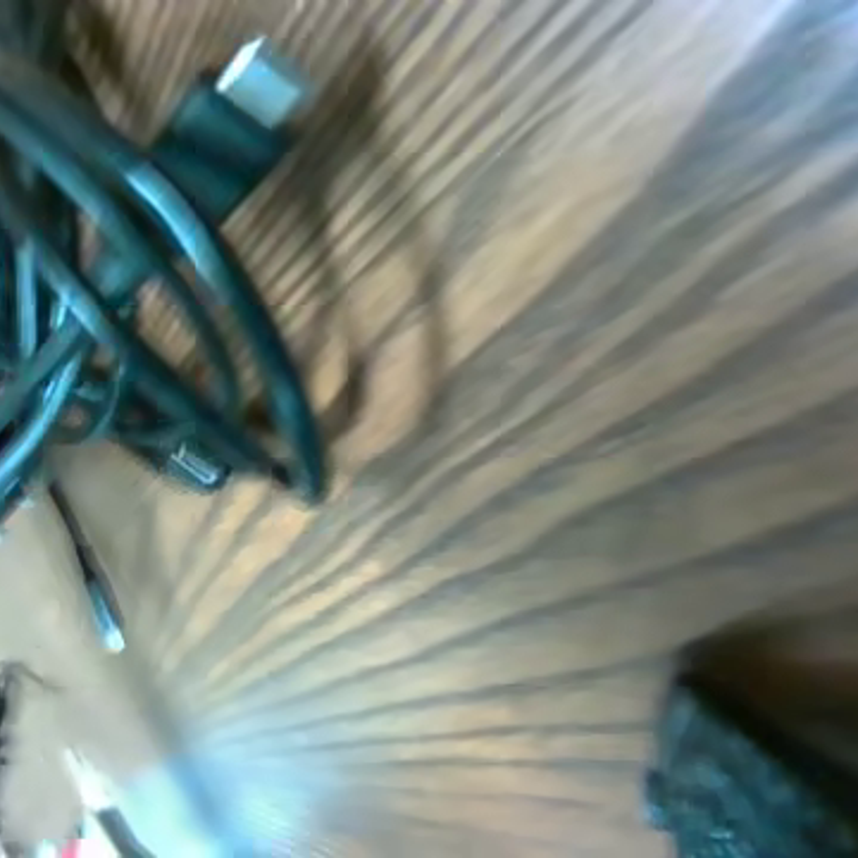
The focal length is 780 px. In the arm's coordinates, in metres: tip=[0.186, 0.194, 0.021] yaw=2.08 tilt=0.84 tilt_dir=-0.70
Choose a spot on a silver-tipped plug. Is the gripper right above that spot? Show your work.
Silver-tipped plug: pixel (260, 82)
Spot straight below the gripper: (507, 565)
Offset right in the image ≈ -0.040 m
Offset up in the image ≈ 0.060 m
Image right, in the arm's axes = (cos(yaw), sin(yaw)) = (cos(2.08), sin(2.08)) = (-0.487, 0.873)
Image up, in the arm's axes = (-sin(yaw), cos(yaw)) = (-0.873, -0.487)
Move = offset right × image right + offset up × image up = -0.040 × (-0.487, 0.873) + 0.060 × (-0.873, -0.487) = (-0.033, -0.064) m
Goal = tip + move = (0.186, 0.194) + (-0.033, -0.064) = (0.153, 0.130) m
Length of the move = √((-0.033)² + (-0.064)²) = 0.072 m
Lined up (within 0.02 m)? 0.072 ≥ 0.02, so no
